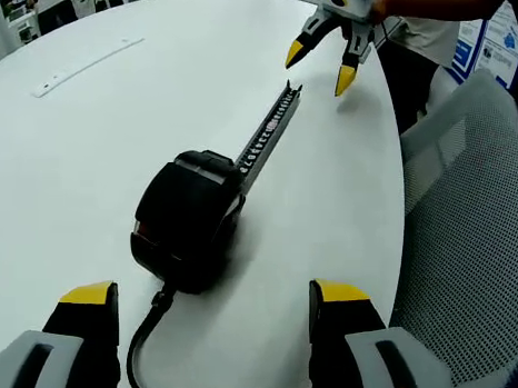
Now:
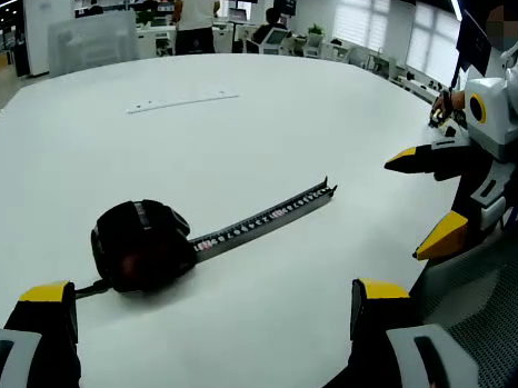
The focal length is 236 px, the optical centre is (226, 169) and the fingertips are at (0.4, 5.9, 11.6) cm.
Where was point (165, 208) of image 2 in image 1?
[206, 154]
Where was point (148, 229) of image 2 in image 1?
[223, 182]
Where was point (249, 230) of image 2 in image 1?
[261, 150]
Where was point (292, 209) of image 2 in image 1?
[280, 117]
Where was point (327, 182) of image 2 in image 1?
[290, 85]
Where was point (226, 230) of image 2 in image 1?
[240, 160]
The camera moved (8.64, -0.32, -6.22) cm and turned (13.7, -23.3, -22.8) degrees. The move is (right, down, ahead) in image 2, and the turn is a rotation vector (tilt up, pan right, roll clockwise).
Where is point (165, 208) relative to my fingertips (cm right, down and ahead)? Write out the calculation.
Same point in image 1: (206, 154)
Lens distortion: small
Without the rotation = (206, 154) rotated by (-13.7, 23.3, 22.8) degrees = (299, 224)
Shift in x = 299 - 165 = 134 px
Pixels from centre = 299 - 226 = 73 px
Depth = (focal length · move right - pixels from centre · move ahead) / shift = (236 · 8.64 - 73 · (-6.22)) / 134 = (2039.04 - (-454.06)) / 134 = 2493.1 / 134 = 18.6 cm
Right of the camera ≈ -5.0 cm
Down from the camera ≈ 3.1 cm
Offset = (right, down, depth) - fingertips = (-5.0, 3.1, 18.6) - (0.4, 5.9, 11.6) = (-5.4, -2.8, 7.0) cm
Would the fingertips close on that exact spot? no
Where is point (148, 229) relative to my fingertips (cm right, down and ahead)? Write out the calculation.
Same point in image 1: (223, 182)
Lens distortion: small
Without the rotation = (223, 182) rotated by (-13.7, 23.3, 22.8) degrees = (306, 261)
Shift in x = 306 - 148 = 158 px
Pixels from centre = 306 - 226 = 80 px
Depth = (focal length · move right - pixels from centre · move ahead) / shift = (236 · 8.64 - 80 · (-6.22)) / 158 = (2039.04 - (-497.6)) / 158 = 2536.64 / 158 = 16.1 cm
Right of the camera ≈ -5.7 cm
Down from the camera ≈ 4.3 cm
Offset = (right, down, depth) - fingertips = (-5.7, 4.3, 16.1) - (0.4, 5.9, 11.6) = (-6.1, -1.6, 4.5) cm
Would the fingertips close on that exact spot? no
